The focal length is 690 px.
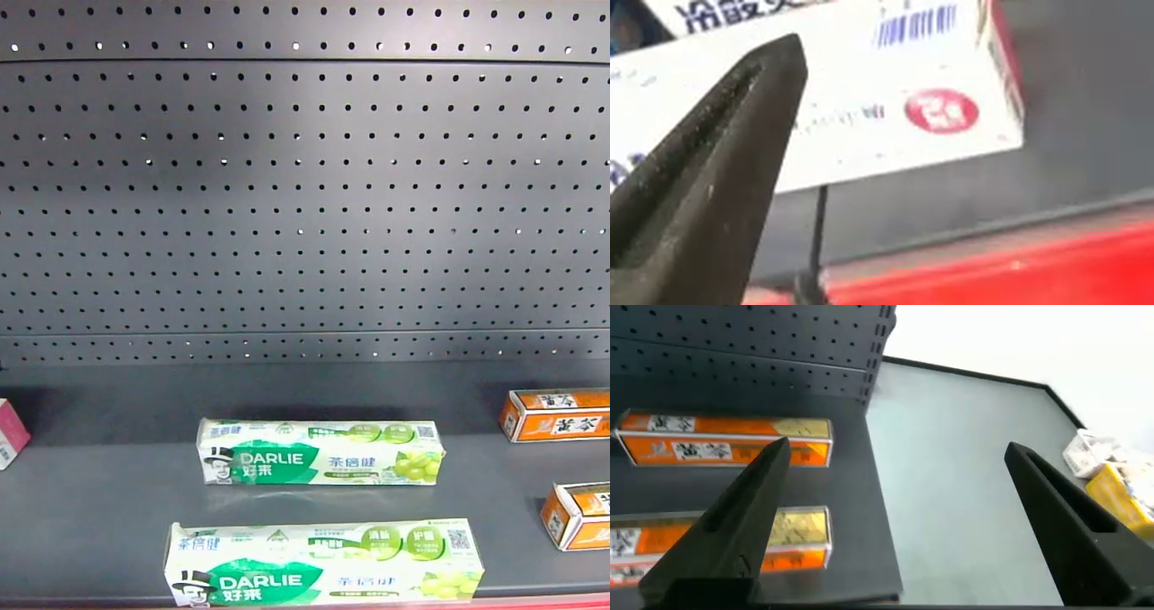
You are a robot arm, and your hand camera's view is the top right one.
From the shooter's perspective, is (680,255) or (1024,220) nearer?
(680,255)

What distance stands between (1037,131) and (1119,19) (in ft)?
0.217

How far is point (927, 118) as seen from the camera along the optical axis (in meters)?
0.261

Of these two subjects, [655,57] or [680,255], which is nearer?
[680,255]

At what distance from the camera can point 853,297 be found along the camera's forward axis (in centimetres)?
27.2

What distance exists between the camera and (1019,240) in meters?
0.248

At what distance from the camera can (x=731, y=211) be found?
4.11 inches

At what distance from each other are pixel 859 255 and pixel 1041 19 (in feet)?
0.432

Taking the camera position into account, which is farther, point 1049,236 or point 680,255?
point 1049,236

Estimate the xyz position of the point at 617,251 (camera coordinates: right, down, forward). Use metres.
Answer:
(-0.031, 0.012, 0.092)

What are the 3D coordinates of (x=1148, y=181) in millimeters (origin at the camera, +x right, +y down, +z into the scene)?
(96, 11, 235)

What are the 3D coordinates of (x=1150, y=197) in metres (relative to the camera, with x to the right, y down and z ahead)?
(0.096, 0.016, 0.232)

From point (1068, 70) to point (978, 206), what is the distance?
72 mm

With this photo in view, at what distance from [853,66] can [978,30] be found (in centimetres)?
4.6

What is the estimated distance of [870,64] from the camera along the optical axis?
0.804ft

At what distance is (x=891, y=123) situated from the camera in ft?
0.871

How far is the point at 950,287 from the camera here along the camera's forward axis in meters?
0.258

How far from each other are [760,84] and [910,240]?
16.0cm

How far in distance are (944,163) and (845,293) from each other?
0.207ft

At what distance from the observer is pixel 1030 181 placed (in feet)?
0.845

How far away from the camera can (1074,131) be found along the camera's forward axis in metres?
0.262
